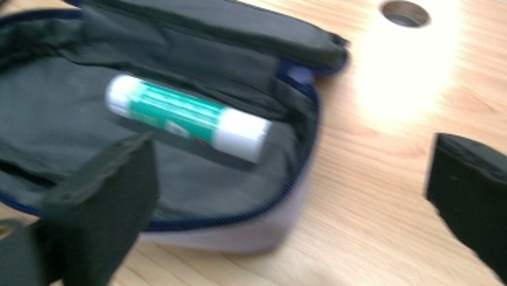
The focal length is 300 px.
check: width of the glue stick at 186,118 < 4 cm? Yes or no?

Yes

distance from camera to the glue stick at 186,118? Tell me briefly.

The range from the camera to the glue stick at 186,118 is 6.6 in.

